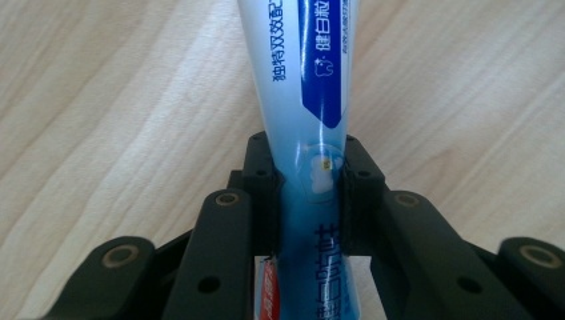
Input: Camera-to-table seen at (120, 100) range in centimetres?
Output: 11.1 cm
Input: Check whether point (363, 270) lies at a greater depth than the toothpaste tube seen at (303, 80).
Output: yes
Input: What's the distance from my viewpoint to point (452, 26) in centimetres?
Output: 11.0 cm
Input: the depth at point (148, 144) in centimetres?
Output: 11.5 cm
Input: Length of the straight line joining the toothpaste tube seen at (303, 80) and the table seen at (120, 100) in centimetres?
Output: 7.6 cm
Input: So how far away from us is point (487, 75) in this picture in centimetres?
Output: 11.5 cm
